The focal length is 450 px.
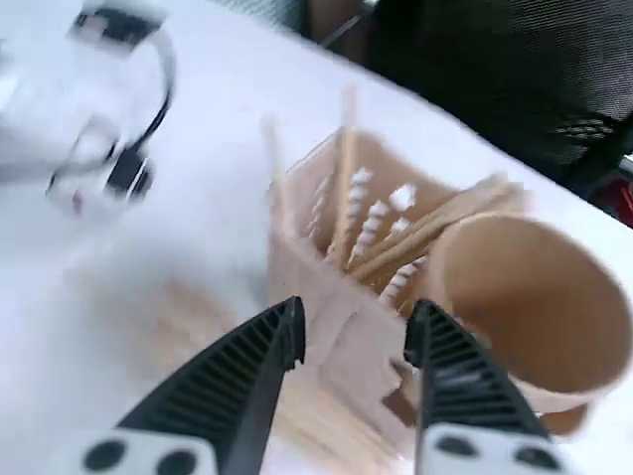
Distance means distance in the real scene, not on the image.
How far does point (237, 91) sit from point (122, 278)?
219 mm

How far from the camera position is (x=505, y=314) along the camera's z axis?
0.22 metres

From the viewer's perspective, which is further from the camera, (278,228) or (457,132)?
(457,132)

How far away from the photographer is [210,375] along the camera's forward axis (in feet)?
0.33

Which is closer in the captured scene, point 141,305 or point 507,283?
point 507,283

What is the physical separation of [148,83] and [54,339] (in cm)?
25.2

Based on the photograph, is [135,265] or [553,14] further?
[553,14]

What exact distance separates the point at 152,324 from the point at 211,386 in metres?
0.23

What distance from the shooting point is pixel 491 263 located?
20.3 centimetres

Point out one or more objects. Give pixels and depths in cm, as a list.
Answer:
- cup (536,287): 19.8 cm
- basket (317,268): 18.3 cm

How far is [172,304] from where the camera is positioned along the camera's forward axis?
319mm

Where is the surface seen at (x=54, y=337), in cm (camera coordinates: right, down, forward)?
(-17.1, 6.5, 29.7)

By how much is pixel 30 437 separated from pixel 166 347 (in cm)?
8.9

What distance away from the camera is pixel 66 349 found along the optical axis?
0.29 m

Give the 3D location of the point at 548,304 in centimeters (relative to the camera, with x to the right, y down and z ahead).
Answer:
(10.1, 2.9, 19.4)

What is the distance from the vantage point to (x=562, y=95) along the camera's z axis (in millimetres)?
629

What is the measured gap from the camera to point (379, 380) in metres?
0.22

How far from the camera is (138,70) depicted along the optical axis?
0.44 m
